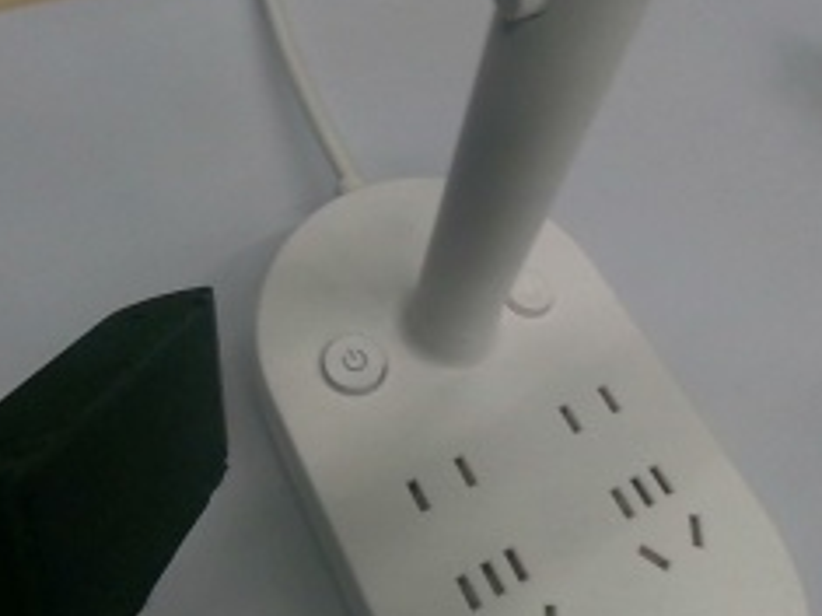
> Width of the small round button at [355, 362] please.
16 mm
> How far does the camera sit from the white plastic desk lamp at [561, 561]?
176 mm
